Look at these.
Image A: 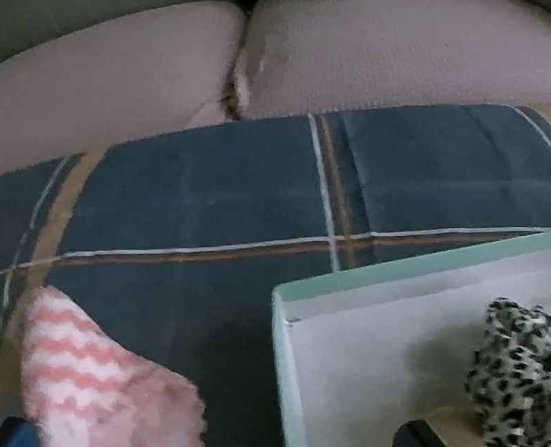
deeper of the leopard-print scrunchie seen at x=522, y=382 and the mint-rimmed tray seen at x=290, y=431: mint-rimmed tray
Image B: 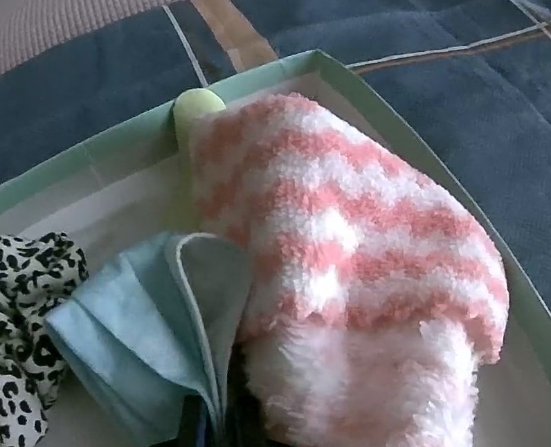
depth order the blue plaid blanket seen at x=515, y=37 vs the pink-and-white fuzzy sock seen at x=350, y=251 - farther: blue plaid blanket
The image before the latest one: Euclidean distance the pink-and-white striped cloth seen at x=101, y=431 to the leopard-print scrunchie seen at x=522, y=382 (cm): 18
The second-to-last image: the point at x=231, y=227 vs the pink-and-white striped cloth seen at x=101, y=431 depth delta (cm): 11
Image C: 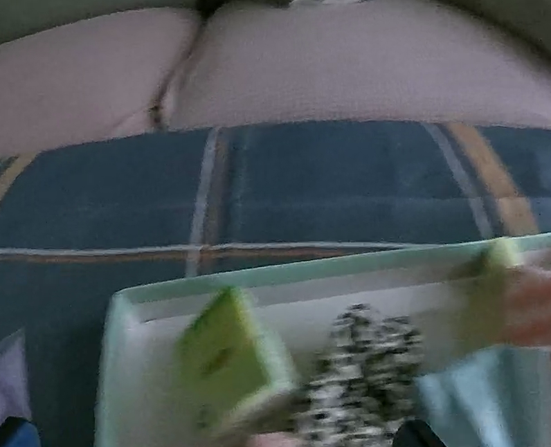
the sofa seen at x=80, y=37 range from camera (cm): 70
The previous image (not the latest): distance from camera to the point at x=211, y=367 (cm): 11
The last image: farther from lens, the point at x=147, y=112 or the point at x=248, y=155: point at x=147, y=112
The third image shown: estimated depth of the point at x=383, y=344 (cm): 19
